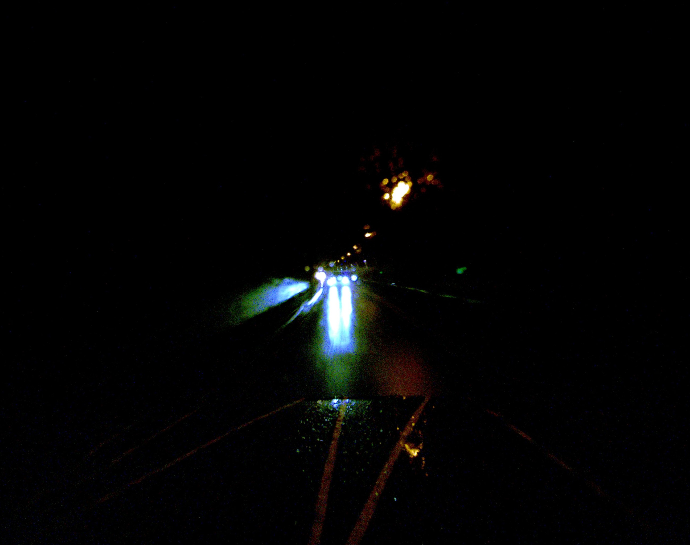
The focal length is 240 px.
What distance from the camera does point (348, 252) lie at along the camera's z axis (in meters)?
42.6

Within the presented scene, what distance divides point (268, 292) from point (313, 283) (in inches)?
707

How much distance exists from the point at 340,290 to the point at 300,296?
12338mm

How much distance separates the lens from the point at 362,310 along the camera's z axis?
33.8 ft

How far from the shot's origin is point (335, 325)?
7.80 meters

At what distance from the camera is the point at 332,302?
13.5m

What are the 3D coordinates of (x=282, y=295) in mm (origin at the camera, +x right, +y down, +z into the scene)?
(-3223, 1031, 12272)

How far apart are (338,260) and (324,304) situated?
57.1 meters

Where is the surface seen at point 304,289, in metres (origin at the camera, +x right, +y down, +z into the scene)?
(-3.36, 1.12, 19.33)

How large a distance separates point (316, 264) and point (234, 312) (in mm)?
29427

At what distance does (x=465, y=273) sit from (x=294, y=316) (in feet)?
35.1

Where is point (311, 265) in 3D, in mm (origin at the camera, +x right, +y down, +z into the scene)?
(-3986, -1044, 27404)

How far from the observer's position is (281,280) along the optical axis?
1245cm

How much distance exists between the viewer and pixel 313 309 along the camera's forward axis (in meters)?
11.4

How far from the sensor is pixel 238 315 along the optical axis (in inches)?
276

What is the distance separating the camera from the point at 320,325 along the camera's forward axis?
791 cm

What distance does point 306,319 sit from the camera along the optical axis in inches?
355
